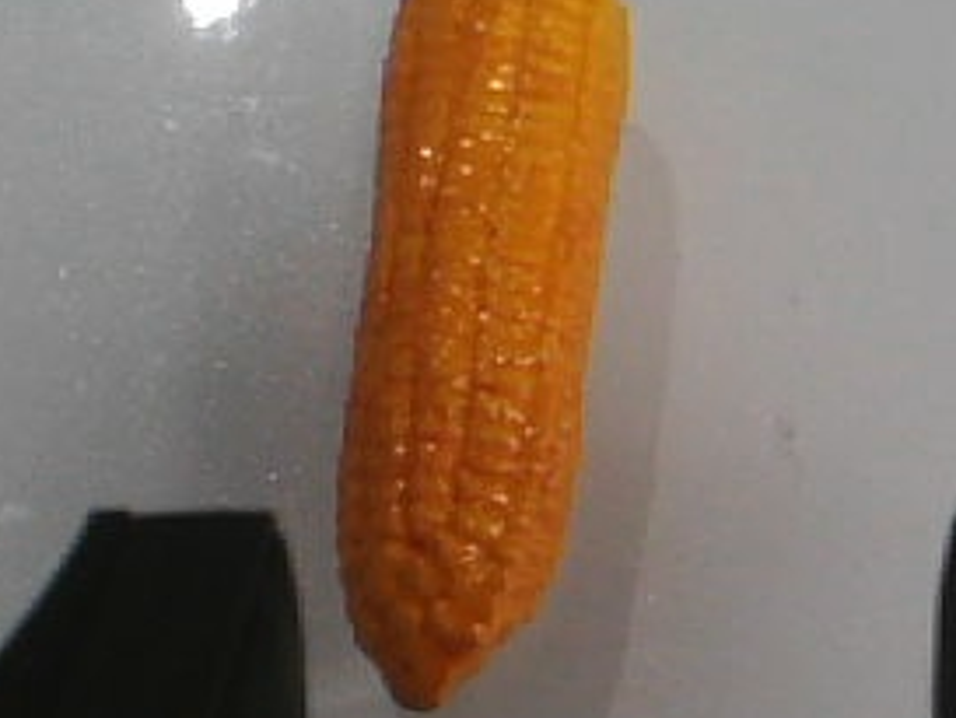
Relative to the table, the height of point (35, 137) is 0 centimeters.
